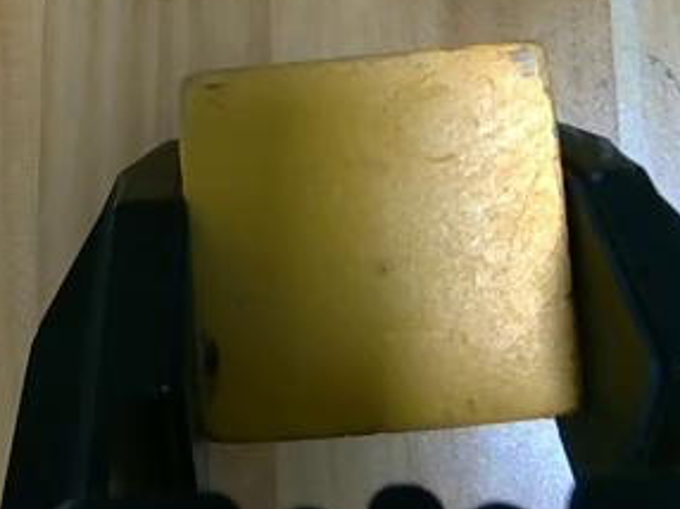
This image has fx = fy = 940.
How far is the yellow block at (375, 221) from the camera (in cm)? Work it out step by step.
Physical span ≈ 3.9 cm
Endpoints: (362, 61), (393, 428)
Span in pixels = √((393 − 362)² + (428 − 61)²) = 368 px
Depth = focal length × physical span ÷ span in pixels = 940 × 3.9 ÷ 368 = 10.0 cm
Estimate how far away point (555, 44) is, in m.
0.220
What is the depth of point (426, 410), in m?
0.098
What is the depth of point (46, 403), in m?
0.085
